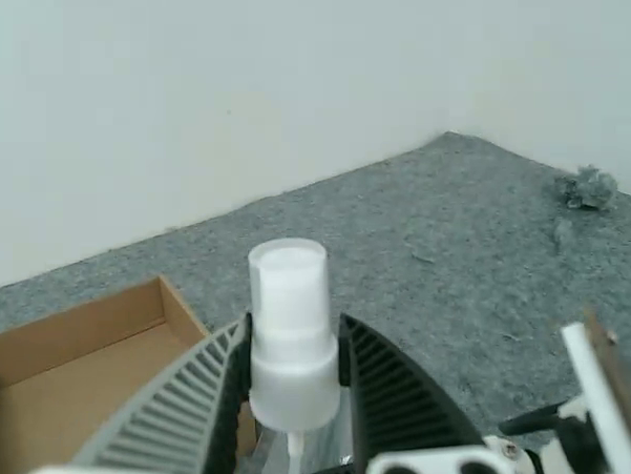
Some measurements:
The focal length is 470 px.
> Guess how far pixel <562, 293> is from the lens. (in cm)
Pixel <562, 293> has a depth from the camera of 47.5 cm.
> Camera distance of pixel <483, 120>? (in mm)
Measured from the camera, pixel <483, 120> is 768 mm away.
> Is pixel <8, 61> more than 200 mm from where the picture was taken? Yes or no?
yes
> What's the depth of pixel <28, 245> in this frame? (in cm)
From the viewpoint of this photo, pixel <28, 245> is 49.7 cm away.
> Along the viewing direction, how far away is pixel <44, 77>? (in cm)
The distance between the lens and pixel <44, 77> is 42.9 cm.
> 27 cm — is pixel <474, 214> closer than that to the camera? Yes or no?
no
